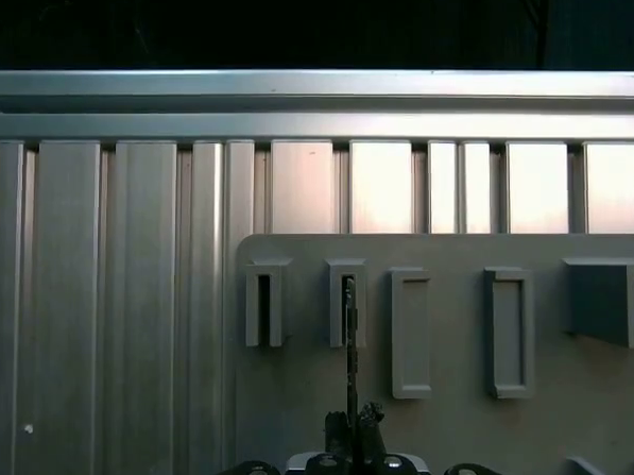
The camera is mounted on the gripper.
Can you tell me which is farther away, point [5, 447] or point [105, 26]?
point [105, 26]
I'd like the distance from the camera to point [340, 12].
104.5 centimetres
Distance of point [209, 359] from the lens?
20.6 centimetres
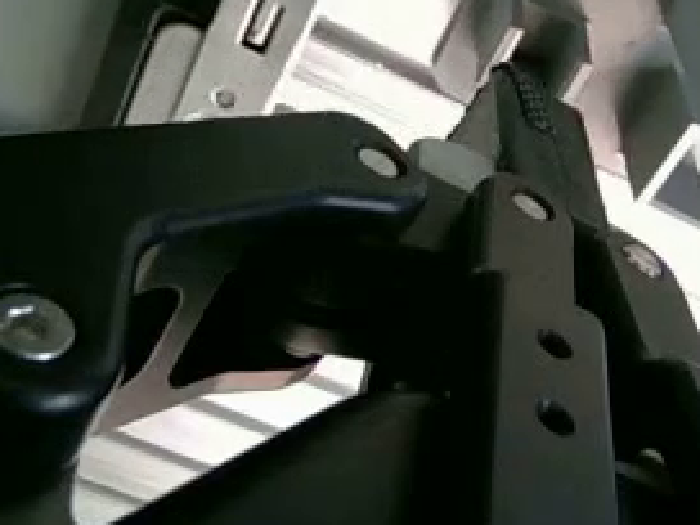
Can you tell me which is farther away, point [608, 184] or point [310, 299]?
point [608, 184]
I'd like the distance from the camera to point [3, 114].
22.5 centimetres
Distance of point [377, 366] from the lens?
11.7 centimetres
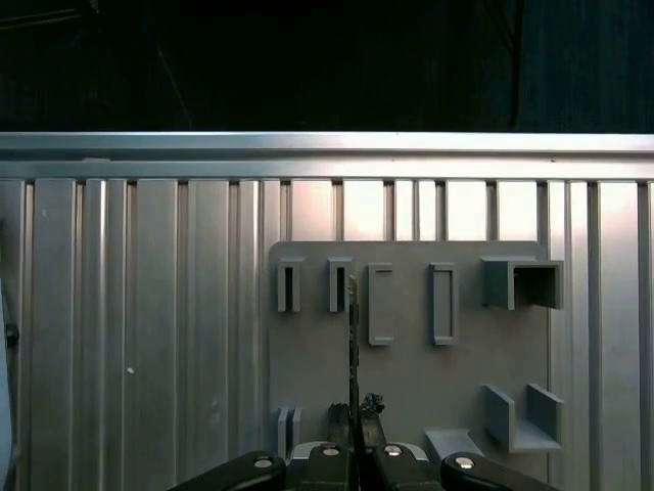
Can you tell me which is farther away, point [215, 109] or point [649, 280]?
point [215, 109]
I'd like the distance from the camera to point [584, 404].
30.8 centimetres
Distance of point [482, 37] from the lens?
113.7 centimetres
